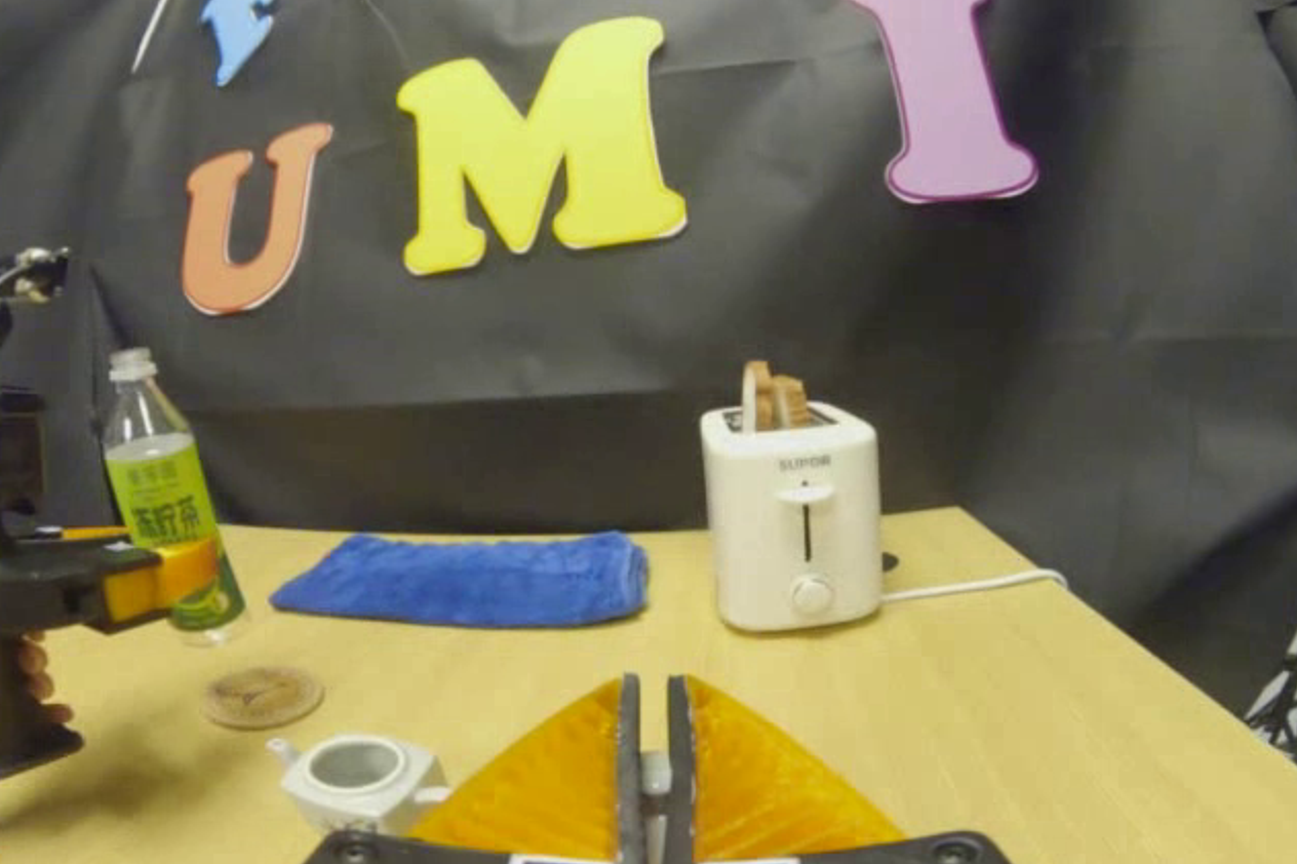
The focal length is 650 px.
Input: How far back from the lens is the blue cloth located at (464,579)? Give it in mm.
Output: Depth: 565 millimeters.
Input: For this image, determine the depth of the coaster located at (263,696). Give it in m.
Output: About 0.344 meters from the camera.
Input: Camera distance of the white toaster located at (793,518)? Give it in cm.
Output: Its depth is about 44.1 centimeters.
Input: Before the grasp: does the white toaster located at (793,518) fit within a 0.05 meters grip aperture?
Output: no
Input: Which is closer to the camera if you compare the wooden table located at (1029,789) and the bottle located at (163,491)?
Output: Closer: the wooden table
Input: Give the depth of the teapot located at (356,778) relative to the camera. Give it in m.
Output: Approximately 0.214 meters.
